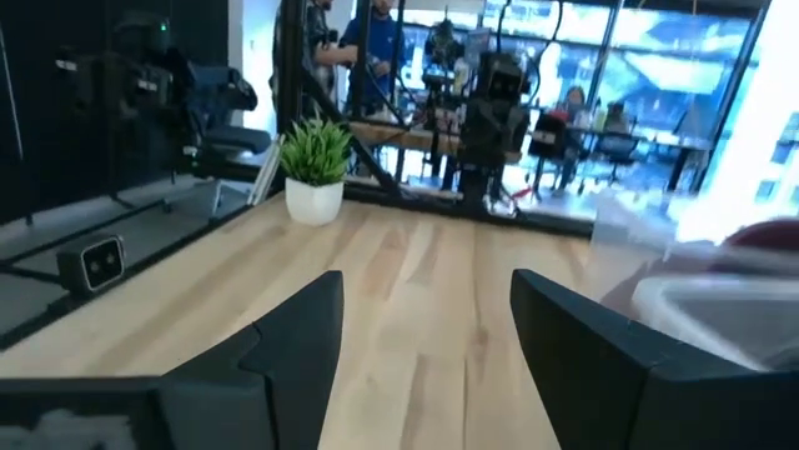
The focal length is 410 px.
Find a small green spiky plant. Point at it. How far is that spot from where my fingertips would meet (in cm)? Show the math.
Where the fingertips would meet: pixel (438, 295), depth ≈ 10.9 cm
Small green spiky plant: pixel (315, 145), depth ≈ 61.1 cm
Forward = object depth - fingertip depth = 61.1 - 10.9 = 50.2 cm
Right of the fingertips ≈ -13.6 cm
Down from the fingertips ≈ -13.9 cm
Total distance = sqrt(forward^2 + right^2 + down^2) = sqrt(50.2^2 + (-13.6)^2 + (-13.9)^2) = 53.8 cm
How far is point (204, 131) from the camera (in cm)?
85.3
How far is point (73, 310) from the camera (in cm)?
37.4
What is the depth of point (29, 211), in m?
2.189
